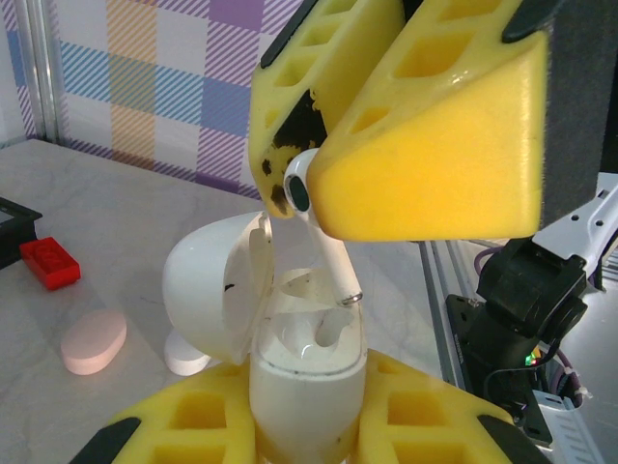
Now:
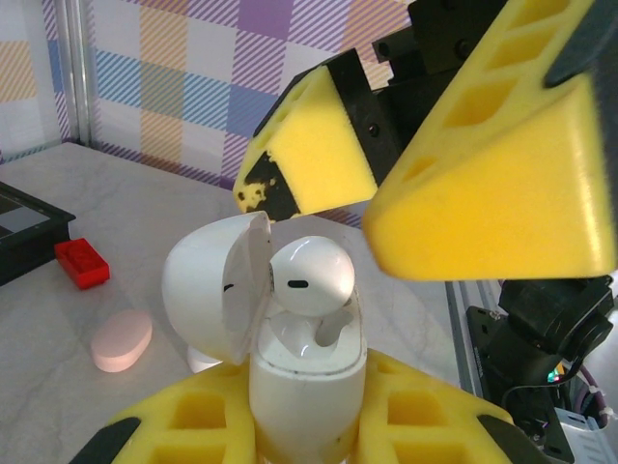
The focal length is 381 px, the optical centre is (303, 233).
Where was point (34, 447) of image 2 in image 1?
out of view
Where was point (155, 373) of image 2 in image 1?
[131, 374]
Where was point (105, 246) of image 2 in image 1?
[75, 245]
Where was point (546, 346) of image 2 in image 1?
[524, 330]
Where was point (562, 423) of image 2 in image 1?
[540, 405]
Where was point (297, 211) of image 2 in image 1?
moved
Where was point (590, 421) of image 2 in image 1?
[566, 402]
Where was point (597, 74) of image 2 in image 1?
moved
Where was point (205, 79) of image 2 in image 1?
[177, 72]
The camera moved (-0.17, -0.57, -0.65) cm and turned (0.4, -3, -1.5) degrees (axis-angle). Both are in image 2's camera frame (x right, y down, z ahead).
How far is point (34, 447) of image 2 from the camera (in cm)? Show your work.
Match in image 1: out of view, so can't triangulate
Depth ≈ 26.8 cm
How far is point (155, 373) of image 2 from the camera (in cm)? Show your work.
Match in image 1: (131, 374)
Lens distortion: small
Without the rotation = (131, 374) rotated by (-0.4, 3, 1.5) degrees = (151, 370)
Parallax in x = 151 - 155 = -4 px, too small to triangulate
Depth ≈ 33.7 cm
